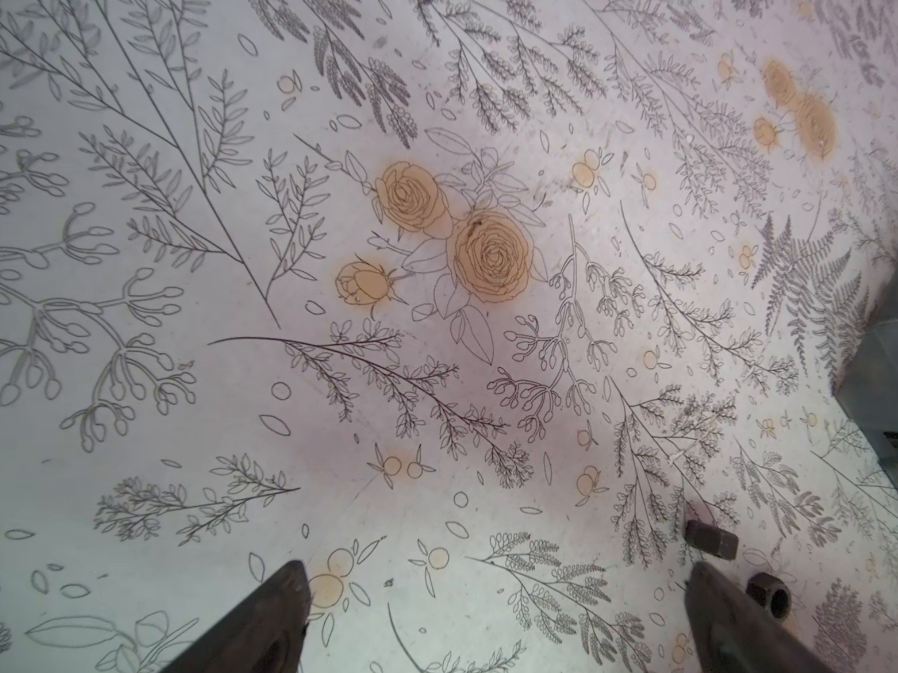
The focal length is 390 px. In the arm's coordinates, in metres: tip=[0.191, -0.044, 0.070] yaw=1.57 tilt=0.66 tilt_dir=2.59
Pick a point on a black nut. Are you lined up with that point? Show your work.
Black nut: pixel (766, 590)
Where the gripper would land if lowered vertically: (433, 509)
Offset right in the image ~ 0.181 m
Offset up in the image ~ -0.056 m
Image right, in the arm's axes = (cos(yaw), sin(yaw)) = (cos(1.57), sin(1.57)) = (0.001, 1.000)
Image up, in the arm's axes = (-sin(yaw), cos(yaw)) = (-1.000, 0.001)
Move = offset right * image right + offset up * image up = 0.181 * (0.001, 1.000) + (-0.056) * (-1.000, 0.001) = (0.056, 0.181) m
Target = tip + move = (0.191, -0.044) + (0.056, 0.181) = (0.247, 0.137) m
Distance to move = sqrt(0.056**2 + 0.181**2) = 0.189 m
Lined up (within 0.02 m)? 0.189 >= 0.02, so no
